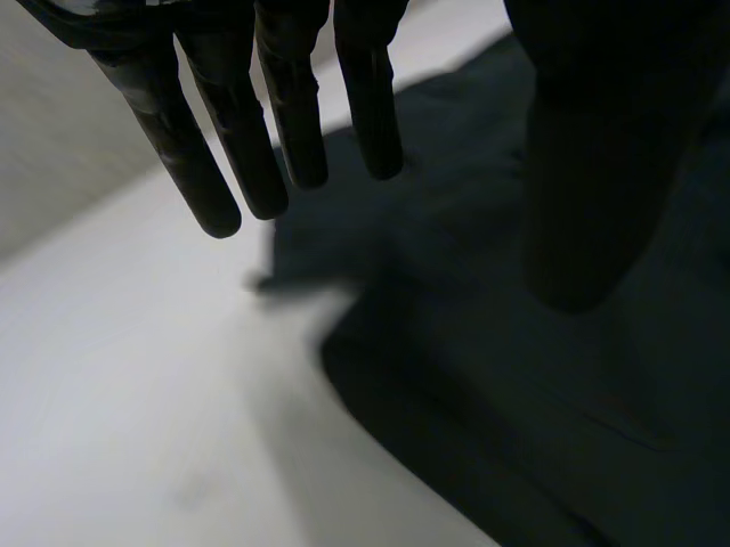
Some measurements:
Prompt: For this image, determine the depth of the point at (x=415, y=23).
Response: The point at (x=415, y=23) has a depth from the camera of 72.7 cm.

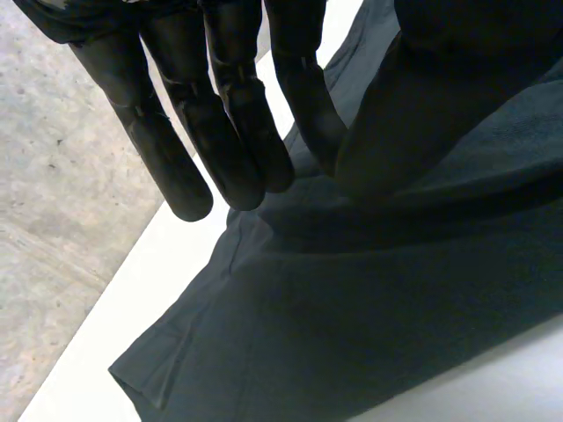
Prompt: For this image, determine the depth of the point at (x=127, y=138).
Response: The point at (x=127, y=138) has a depth from the camera of 55.6 cm.

